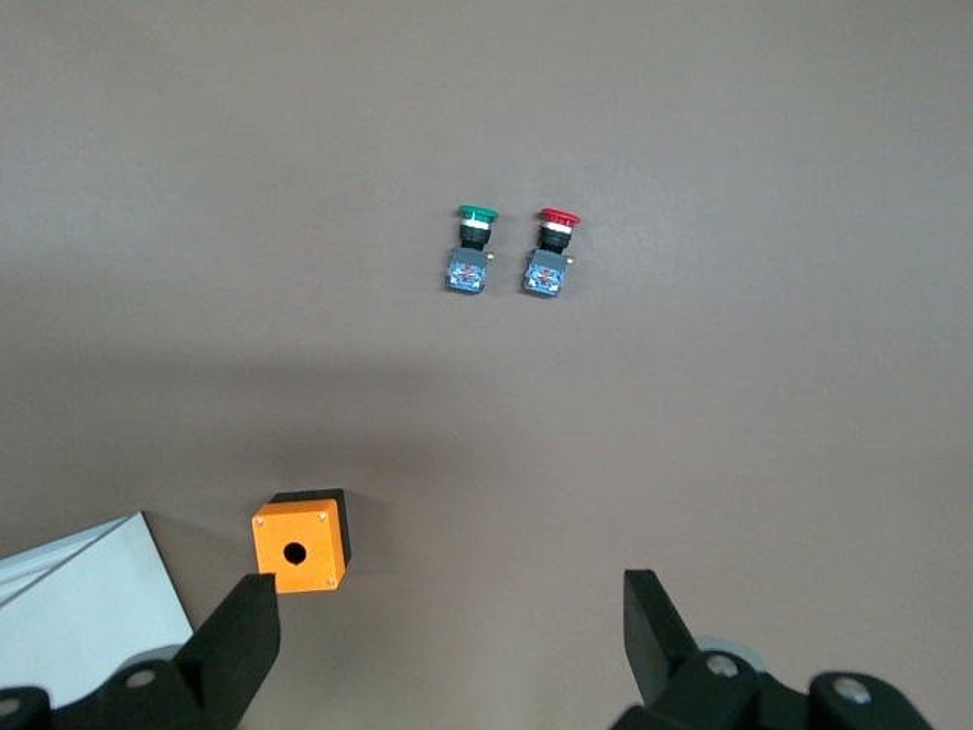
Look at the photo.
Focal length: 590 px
> how far do the fingers have to go forward to get to the green button located at (470, 250)
About 0.400 m
> how far the red button located at (551, 253) from gripper fingers
About 0.422 m
> From the camera's perspective on the wrist, up or down to point at the green button located at (470, 250)?
Up
